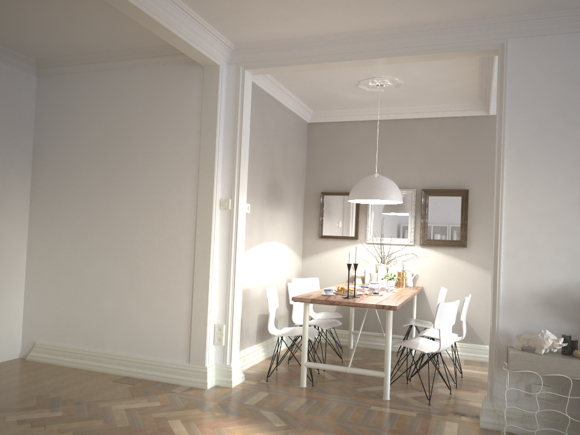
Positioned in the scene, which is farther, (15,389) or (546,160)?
(15,389)

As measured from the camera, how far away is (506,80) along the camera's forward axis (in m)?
3.46

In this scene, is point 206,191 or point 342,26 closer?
point 342,26

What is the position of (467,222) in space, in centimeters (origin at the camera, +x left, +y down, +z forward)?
(-194, -3, 548)

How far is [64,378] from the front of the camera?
413 centimetres

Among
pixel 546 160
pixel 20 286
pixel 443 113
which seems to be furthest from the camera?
pixel 443 113

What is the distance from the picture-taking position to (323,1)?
330 cm

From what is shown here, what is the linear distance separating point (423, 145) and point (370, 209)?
0.95m

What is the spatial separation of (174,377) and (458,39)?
3.38 metres

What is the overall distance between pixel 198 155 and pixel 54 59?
176cm

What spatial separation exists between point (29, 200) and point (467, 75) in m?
4.25

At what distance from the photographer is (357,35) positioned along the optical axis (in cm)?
377

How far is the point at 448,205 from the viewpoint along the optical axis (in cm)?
560

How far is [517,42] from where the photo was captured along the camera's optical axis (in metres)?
3.45

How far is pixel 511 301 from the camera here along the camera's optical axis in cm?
340

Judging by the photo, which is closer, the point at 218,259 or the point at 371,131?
the point at 218,259

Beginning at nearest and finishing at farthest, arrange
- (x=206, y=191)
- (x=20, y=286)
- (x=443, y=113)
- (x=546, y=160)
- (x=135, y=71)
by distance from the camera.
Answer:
(x=546, y=160)
(x=206, y=191)
(x=135, y=71)
(x=20, y=286)
(x=443, y=113)

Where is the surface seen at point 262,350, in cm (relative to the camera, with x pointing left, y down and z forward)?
(27, 125, 502)

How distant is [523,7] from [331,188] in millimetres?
3153

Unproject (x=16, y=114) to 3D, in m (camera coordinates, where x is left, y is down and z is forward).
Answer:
(2.51, -1.02, 4.60)

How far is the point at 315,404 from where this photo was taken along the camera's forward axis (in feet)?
12.3

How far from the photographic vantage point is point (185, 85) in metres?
4.22

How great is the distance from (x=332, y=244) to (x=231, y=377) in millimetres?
2433
